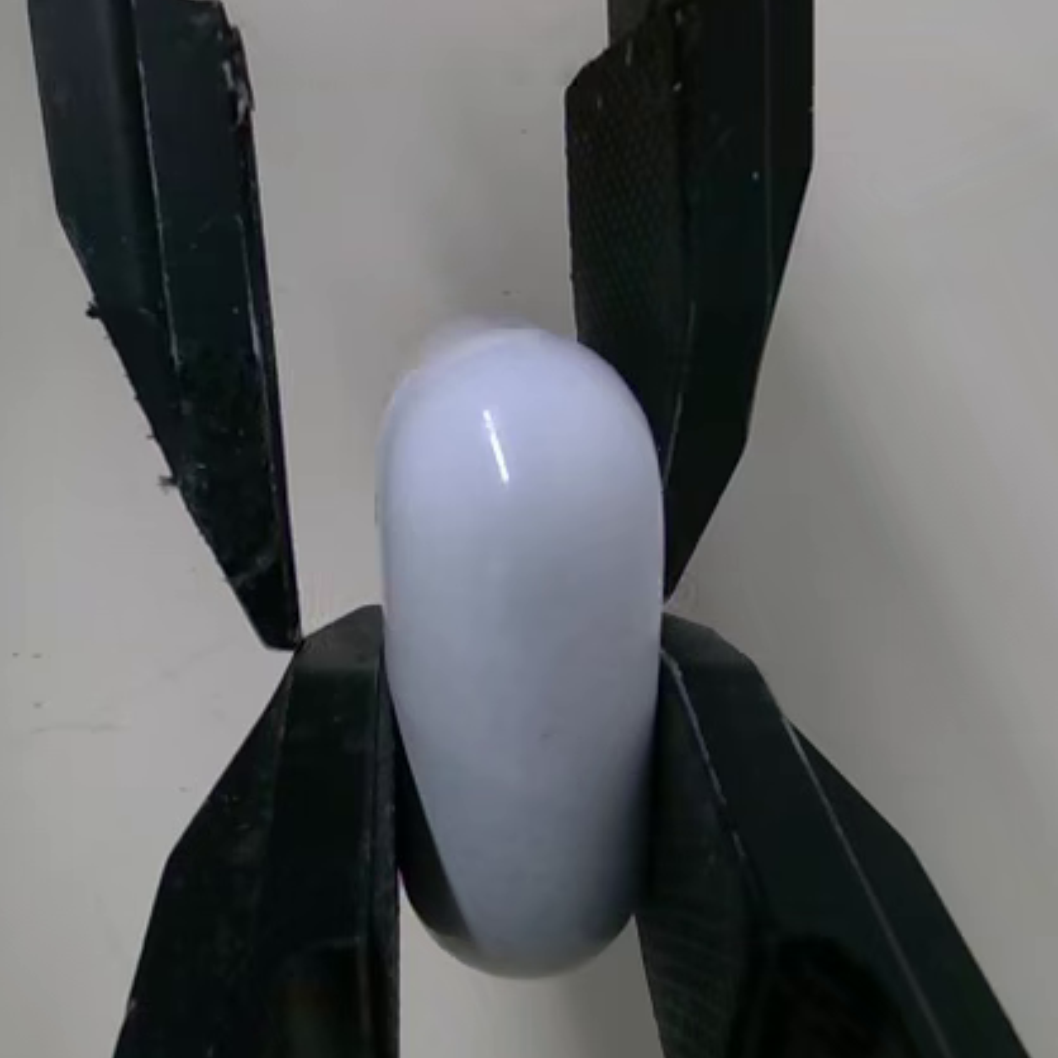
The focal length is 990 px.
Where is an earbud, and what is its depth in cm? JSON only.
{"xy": [520, 494], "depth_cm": 6.5}
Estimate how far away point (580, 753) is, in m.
0.069
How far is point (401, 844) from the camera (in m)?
0.076
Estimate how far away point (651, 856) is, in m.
0.076
